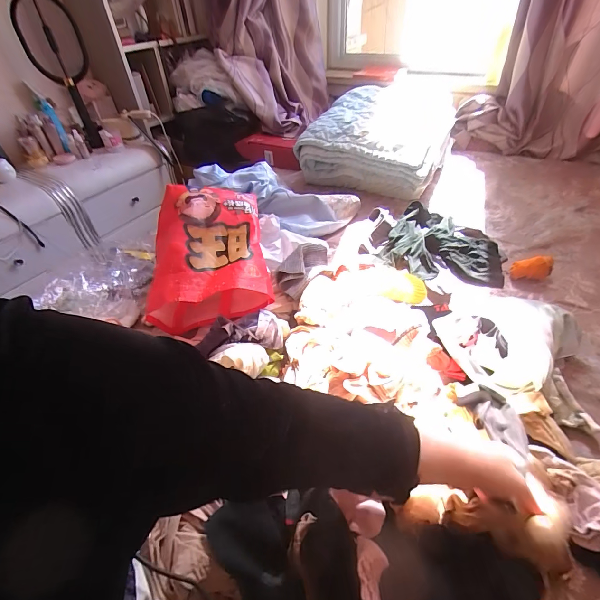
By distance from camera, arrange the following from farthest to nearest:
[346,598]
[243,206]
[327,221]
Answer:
[327,221], [243,206], [346,598]

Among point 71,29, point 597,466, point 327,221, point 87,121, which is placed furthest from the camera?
point 87,121

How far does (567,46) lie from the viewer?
3.745ft

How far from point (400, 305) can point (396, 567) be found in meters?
0.425

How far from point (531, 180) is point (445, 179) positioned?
288mm

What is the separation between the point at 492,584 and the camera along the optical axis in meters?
0.360

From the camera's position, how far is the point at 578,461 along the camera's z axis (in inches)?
19.06

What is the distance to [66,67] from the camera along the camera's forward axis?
127.9 cm

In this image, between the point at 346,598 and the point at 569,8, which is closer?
the point at 346,598

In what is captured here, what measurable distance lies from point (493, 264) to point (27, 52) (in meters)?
1.764

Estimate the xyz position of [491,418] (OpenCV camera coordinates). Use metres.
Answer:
(0.281, 0.174, 0.494)

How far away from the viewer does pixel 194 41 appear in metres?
1.513

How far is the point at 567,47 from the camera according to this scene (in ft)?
3.748

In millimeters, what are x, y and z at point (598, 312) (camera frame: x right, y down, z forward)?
(668, 28, 753)

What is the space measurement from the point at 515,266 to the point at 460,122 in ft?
2.856

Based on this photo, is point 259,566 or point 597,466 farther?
point 597,466

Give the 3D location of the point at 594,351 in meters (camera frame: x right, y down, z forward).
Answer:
(0.590, 0.103, 0.674)

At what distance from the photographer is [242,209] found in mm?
778

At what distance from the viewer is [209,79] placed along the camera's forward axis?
1397 millimetres

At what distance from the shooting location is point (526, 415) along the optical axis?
50.0 cm

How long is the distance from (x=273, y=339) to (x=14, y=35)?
5.028 feet

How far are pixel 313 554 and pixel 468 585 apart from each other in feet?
0.558
